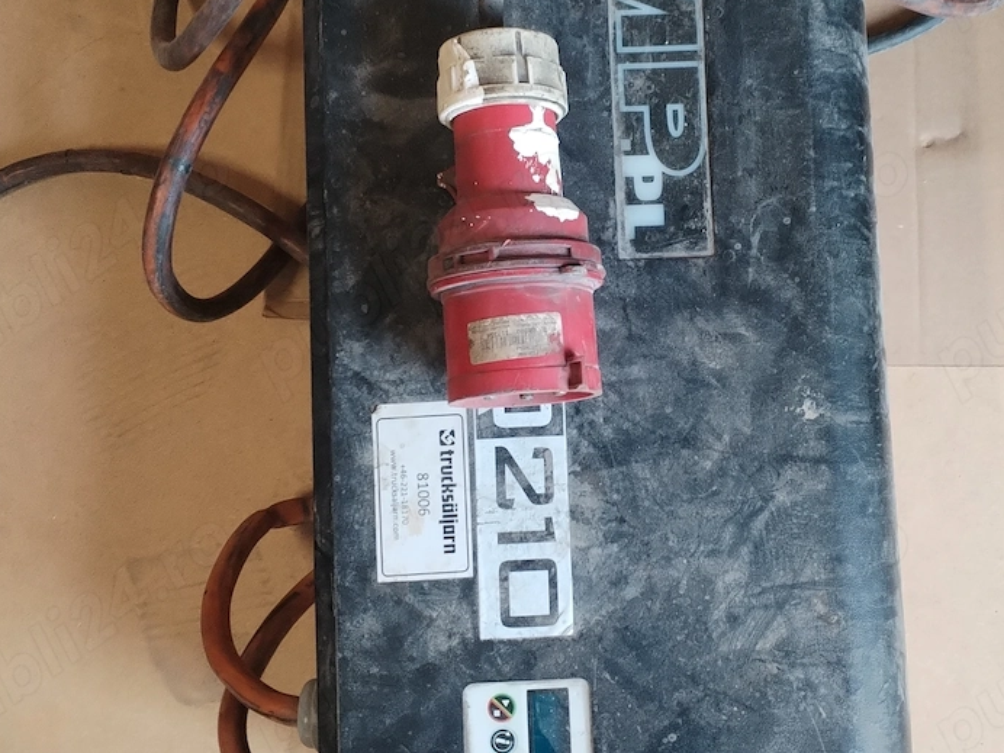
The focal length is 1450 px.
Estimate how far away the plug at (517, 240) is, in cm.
60.9
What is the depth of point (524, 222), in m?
0.572
